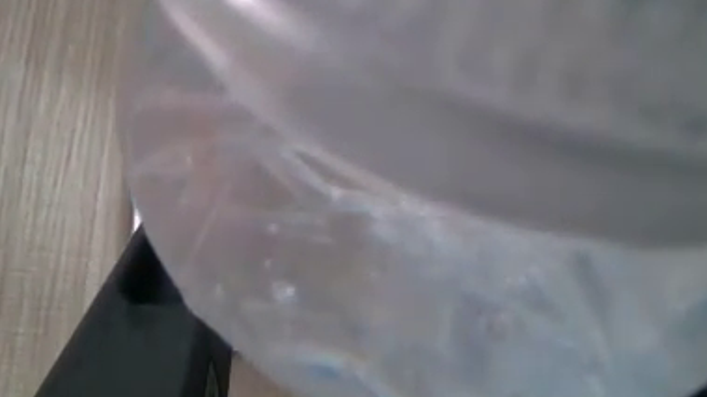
Question: Determine whether the point at <75, 269> is positioned at a distance of less than 610 millimeters from the camera. (Y/N)
Answer: Y

Question: How far back from the lens is the point at <105, 19>? Reply in plain English.
Answer: The point at <105, 19> is at a depth of 290 millimeters.

Question: Estimate the distance from the camera to the point at <79, 170>. Reply in plain English.
Answer: The z-distance from the camera to the point at <79, 170> is 261 millimeters.

Question: camera to the point at <45, 86> distance pls
Reply in plain English.
Answer: The point at <45, 86> sits 260 millimeters from the camera.

Question: What's the z-distance of the point at <4, 183> from the camera? Reply in plain English.
Answer: The depth of the point at <4, 183> is 238 millimeters.

Question: What's the distance to the point at <6, 217> from the camera position? Reply in plain English.
Answer: Along the camera's viewing axis, the point at <6, 217> is 236 millimeters out.

